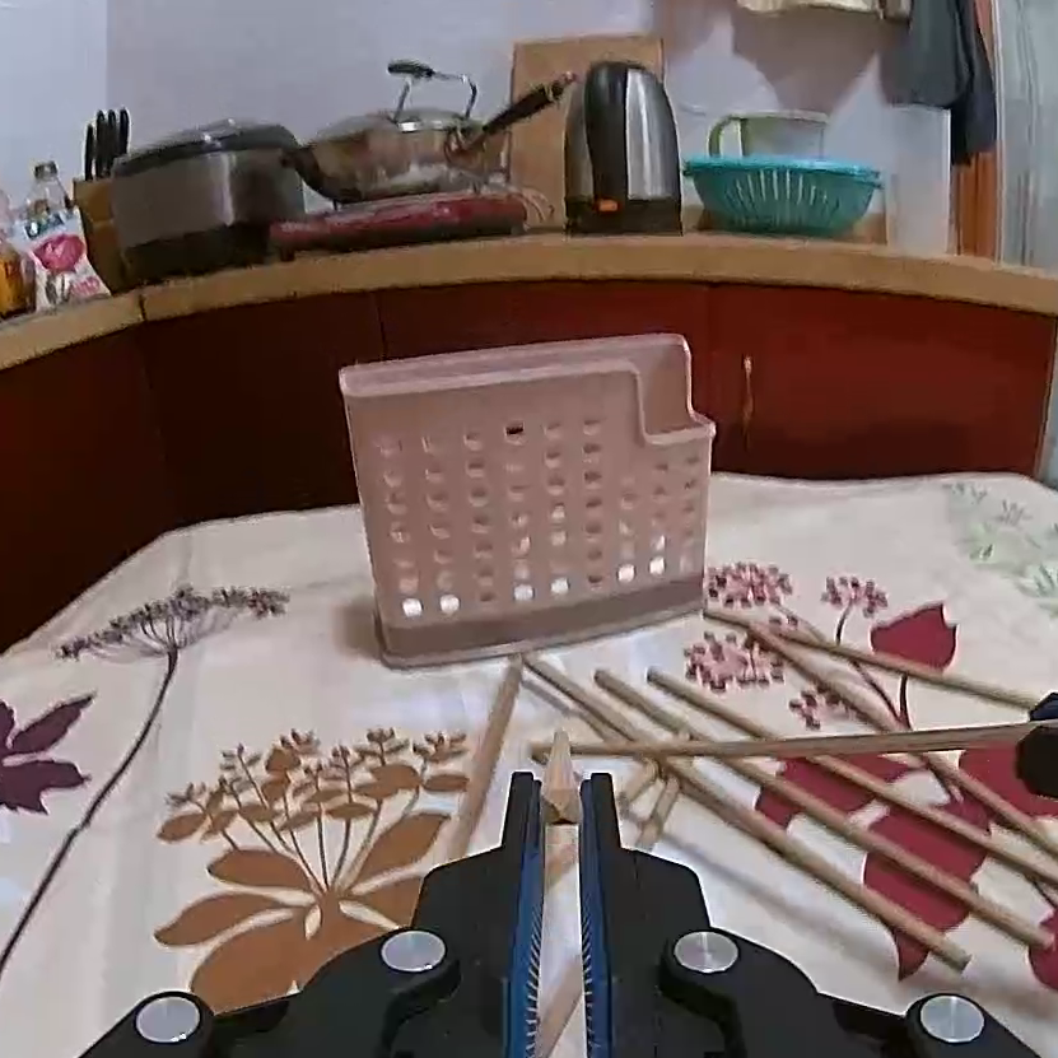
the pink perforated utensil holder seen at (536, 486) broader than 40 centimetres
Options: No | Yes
No
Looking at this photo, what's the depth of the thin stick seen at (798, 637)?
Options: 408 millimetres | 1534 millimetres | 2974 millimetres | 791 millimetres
408 millimetres
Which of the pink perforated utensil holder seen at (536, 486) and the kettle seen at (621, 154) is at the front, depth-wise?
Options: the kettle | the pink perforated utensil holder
the pink perforated utensil holder
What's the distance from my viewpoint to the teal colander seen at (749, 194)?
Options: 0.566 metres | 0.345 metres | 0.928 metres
0.928 metres
